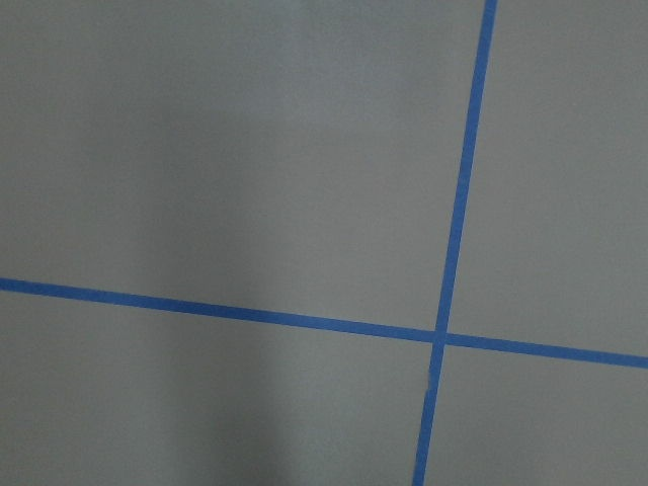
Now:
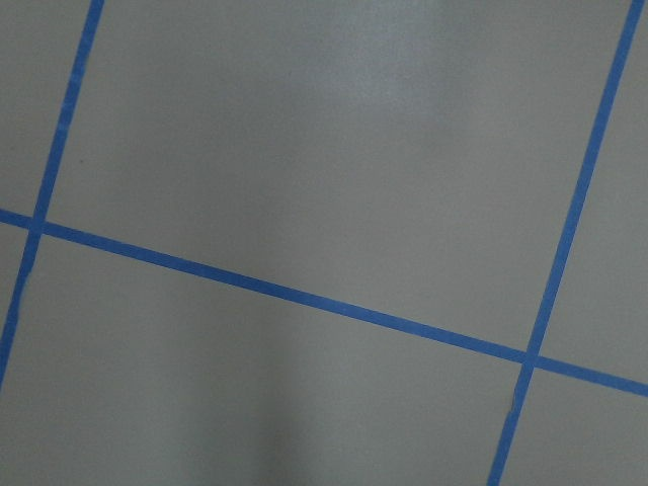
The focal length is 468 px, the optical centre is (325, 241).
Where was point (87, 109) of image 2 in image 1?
out of view
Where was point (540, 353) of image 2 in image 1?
[448, 331]
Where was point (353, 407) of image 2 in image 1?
[282, 406]
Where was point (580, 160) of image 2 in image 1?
[460, 147]
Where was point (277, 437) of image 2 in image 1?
[215, 444]
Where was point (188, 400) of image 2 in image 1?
[126, 421]
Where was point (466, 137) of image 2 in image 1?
[350, 140]
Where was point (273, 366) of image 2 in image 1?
[201, 378]
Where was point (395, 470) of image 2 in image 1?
[329, 458]
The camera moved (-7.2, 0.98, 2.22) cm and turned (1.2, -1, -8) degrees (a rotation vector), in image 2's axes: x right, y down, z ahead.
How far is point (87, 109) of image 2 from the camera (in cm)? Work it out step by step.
Same point in image 1: out of view, so can't triangulate
Depth by eye ≈ 35.9 cm
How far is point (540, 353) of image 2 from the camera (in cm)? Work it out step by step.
Same point in image 1: (448, 331)
Lens distortion: small
With the camera's turn undone = (448, 331) rotated by (-1.2, 1, 8) degrees = (443, 359)
Shift in x = 443 - 540 = -97 px
Pixels from centre = 443 - 325 = 118 px
Depth = (focal length · move right - pixels from centre · move ahead) / shift = (468 · (-7.2) - 118 · 2.22) / (-97) = (-3369.6 - 261.96) / (-97) = -3631.56 / (-97) = 37.4 cm
